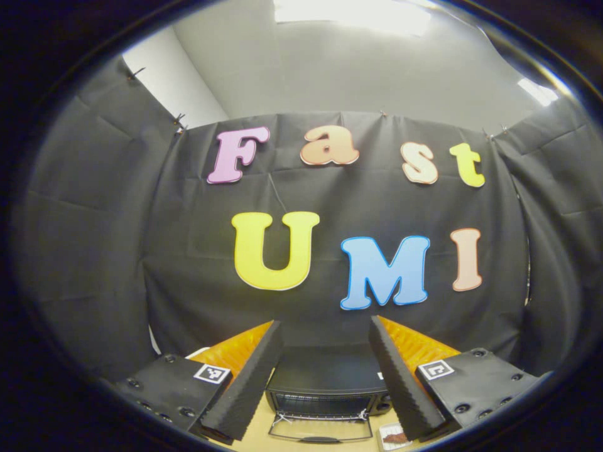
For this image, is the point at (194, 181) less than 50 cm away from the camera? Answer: no
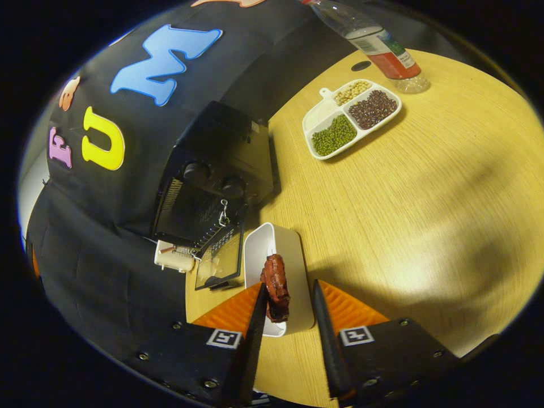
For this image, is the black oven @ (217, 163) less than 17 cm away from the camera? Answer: no
